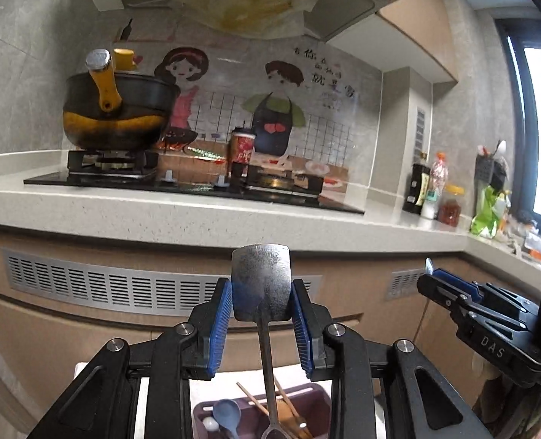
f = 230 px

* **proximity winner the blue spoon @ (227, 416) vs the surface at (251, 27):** The blue spoon @ (227, 416)
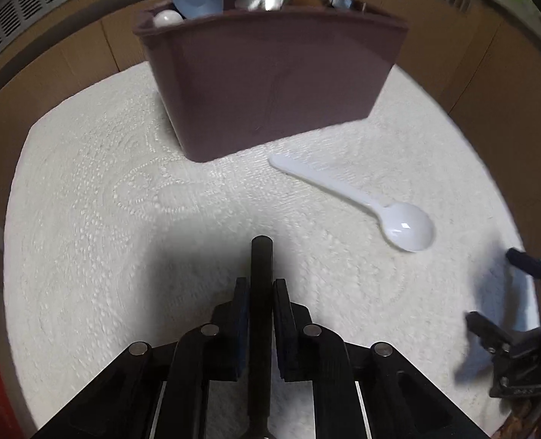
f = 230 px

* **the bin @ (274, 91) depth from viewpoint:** 130 millimetres
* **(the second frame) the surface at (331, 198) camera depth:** 159 millimetres
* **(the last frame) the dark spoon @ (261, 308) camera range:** 119 millimetres
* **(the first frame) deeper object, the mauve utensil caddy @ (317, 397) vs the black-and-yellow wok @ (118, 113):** The black-and-yellow wok
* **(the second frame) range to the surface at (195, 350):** 64 millimetres
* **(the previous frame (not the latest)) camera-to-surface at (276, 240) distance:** 323 millimetres
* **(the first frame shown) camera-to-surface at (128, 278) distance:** 290 millimetres
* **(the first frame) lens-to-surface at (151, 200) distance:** 259 millimetres
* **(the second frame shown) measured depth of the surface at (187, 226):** 143 millimetres
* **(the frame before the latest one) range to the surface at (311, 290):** 400 millimetres
